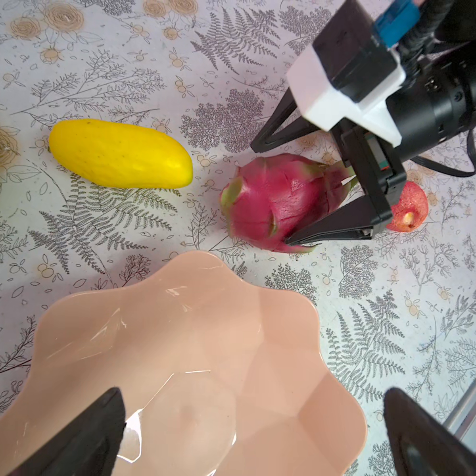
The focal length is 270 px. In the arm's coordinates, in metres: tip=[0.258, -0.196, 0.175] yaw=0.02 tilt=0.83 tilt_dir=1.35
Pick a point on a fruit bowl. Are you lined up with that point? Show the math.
Fruit bowl: pixel (205, 344)
Going straight down, the gripper lands at: (211, 370)
Offset right in the image ≈ -0.007 m
Offset up in the image ≈ 0.020 m
Image right, in the arm's axes = (cos(yaw), sin(yaw)) = (cos(0.02), sin(0.02)) = (1.000, 0.020)
Image up, in the arm's axes = (-sin(yaw), cos(yaw)) = (-0.020, 1.000)
Move = offset right × image right + offset up × image up = -0.007 × (1.000, 0.020) + 0.020 × (-0.020, 1.000) = (-0.007, 0.020) m
New position = tip + move = (0.258, -0.196) + (-0.007, 0.020) = (0.251, -0.176) m
Length of the move = √((-0.007)² + 0.020²) = 0.021 m
Lined up (within 0.02 m)? 0.021 ≥ 0.02, so no
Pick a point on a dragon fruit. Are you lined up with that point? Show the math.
Dragon fruit: pixel (285, 190)
Going straight down, the gripper lands at: (211, 370)
Offset right in the image ≈ 0.041 m
Offset up in the image ≈ 0.123 m
Image right, in the arm's axes = (cos(yaw), sin(yaw)) = (cos(0.02), sin(0.02)) = (1.000, 0.020)
Image up, in the arm's axes = (-sin(yaw), cos(yaw)) = (-0.020, 1.000)
Move = offset right × image right + offset up × image up = 0.041 × (1.000, 0.020) + 0.123 × (-0.020, 1.000) = (0.039, 0.124) m
New position = tip + move = (0.258, -0.196) + (0.039, 0.124) = (0.297, -0.072) m
Length of the move = √(0.039² + 0.124²) = 0.130 m
Lined up (within 0.02 m)? 0.130 ≥ 0.02, so no
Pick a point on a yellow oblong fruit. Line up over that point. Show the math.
Yellow oblong fruit: pixel (126, 156)
Going straight down, the gripper lands at: (211, 370)
Offset right in the image ≈ -0.086 m
Offset up in the image ≈ 0.166 m
Image right, in the arm's axes = (cos(yaw), sin(yaw)) = (cos(0.02), sin(0.02)) = (1.000, 0.020)
Image up, in the arm's axes = (-sin(yaw), cos(yaw)) = (-0.020, 1.000)
Move = offset right × image right + offset up × image up = -0.086 × (1.000, 0.020) + 0.166 × (-0.020, 1.000) = (-0.089, 0.164) m
New position = tip + move = (0.258, -0.196) + (-0.089, 0.164) = (0.169, -0.032) m
Length of the move = √((-0.089)² + 0.164²) = 0.187 m
Lined up to begin with (within 0.02 m)? 0.187 ≥ 0.02, so no
